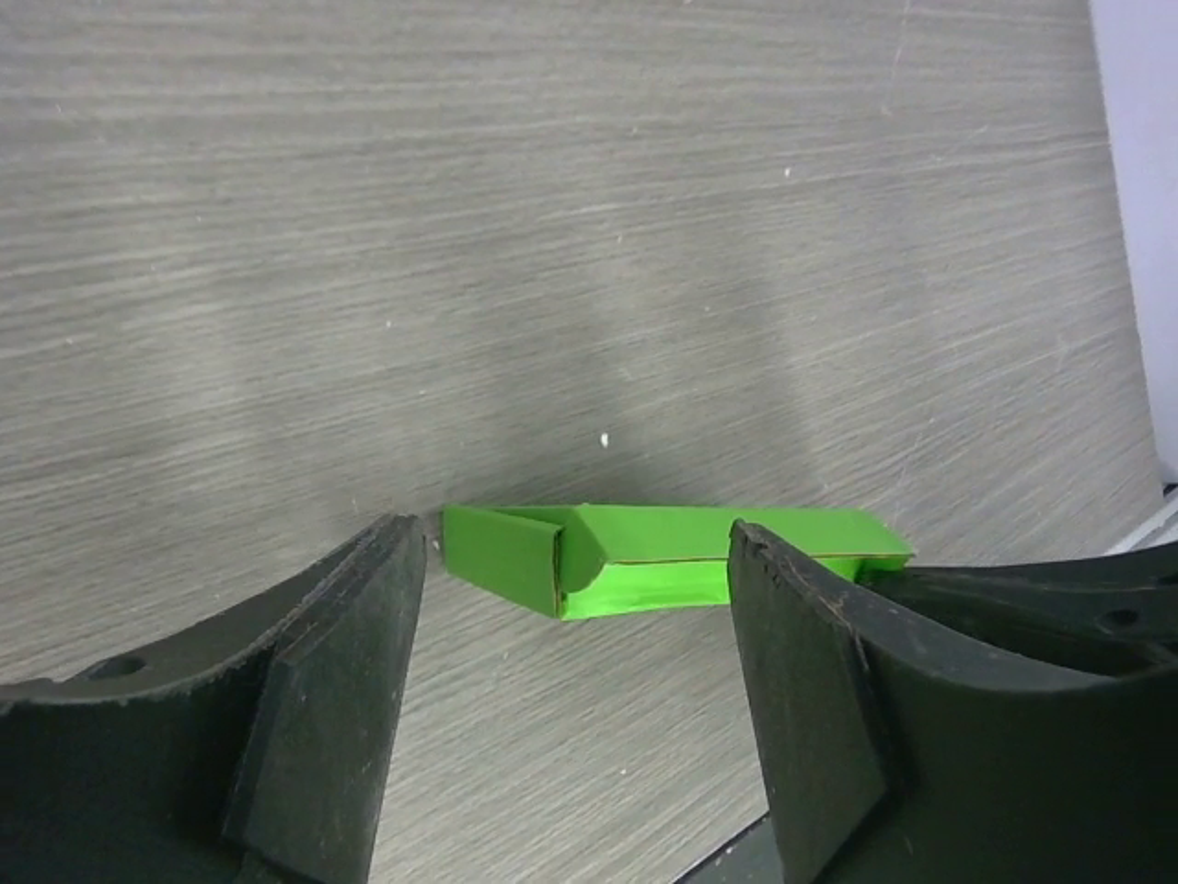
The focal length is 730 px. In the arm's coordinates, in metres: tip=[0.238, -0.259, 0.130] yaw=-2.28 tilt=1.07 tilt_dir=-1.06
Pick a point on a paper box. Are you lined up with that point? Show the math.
Paper box: pixel (591, 560)
Spot straight below the gripper: (395, 524)
Gap right in the picture ≈ 0.024 m
Gap up in the picture ≈ -0.008 m
Picture right, in the arm's axes = (cos(yaw), sin(yaw)) = (cos(-2.28), sin(-2.28)) = (-0.651, -0.759)
Picture up, in the arm's axes = (-sin(yaw), cos(yaw)) = (0.759, -0.651)
Move = gap right × picture right + gap up × picture up = 0.024 × (-0.651, -0.759) + (-0.008) × (0.759, -0.651) = (-0.022, -0.013) m
New position = tip + move = (0.238, -0.259) + (-0.022, -0.013) = (0.216, -0.272) m
Distance to move = √((-0.022)² + (-0.013)²) = 0.026 m
Lined up (within 0.02 m)? 0.026 ≥ 0.02, so no
